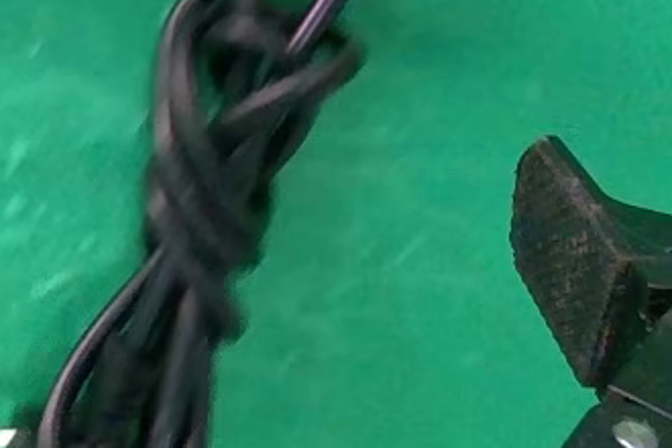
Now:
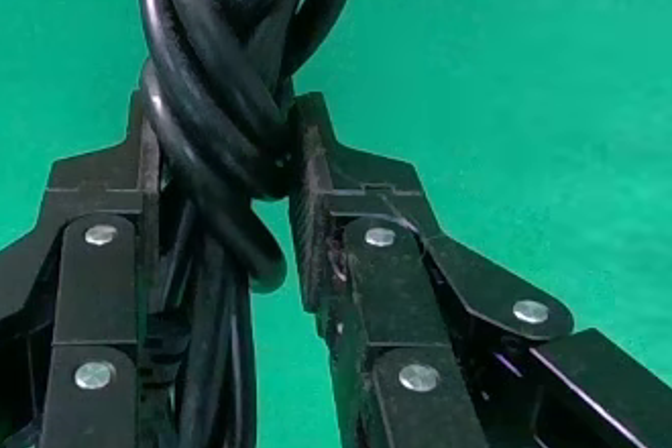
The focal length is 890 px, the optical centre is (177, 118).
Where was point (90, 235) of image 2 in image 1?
on the gripper
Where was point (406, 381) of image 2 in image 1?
on the gripper
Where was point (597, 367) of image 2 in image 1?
on the gripper
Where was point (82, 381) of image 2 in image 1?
on the gripper
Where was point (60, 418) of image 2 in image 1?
on the gripper
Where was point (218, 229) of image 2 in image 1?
moved
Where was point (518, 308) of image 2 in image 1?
on the gripper
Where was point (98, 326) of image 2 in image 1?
on the gripper
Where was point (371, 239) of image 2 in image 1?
on the gripper
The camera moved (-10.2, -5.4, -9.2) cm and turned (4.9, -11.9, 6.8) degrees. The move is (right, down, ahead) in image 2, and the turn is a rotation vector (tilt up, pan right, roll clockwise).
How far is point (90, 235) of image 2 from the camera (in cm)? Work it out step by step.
Same point in image 1: it moves with the camera, so can't triangulate
Depth ≈ 11.9 cm
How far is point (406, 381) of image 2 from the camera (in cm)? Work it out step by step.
Same point in image 1: it moves with the camera, so can't triangulate
Depth ≈ 9.5 cm
